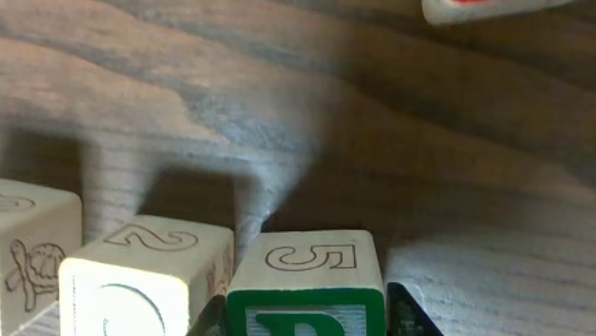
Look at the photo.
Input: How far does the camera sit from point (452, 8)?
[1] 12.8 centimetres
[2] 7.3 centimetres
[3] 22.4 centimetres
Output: 2
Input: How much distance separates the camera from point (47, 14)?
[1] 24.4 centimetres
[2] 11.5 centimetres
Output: 2
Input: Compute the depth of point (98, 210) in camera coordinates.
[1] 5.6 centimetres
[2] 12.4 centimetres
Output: 2
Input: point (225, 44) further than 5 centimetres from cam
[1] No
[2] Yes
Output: 2
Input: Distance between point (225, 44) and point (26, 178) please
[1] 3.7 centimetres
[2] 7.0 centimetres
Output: 2
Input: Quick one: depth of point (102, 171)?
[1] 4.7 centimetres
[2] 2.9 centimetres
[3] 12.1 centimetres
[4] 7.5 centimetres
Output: 3
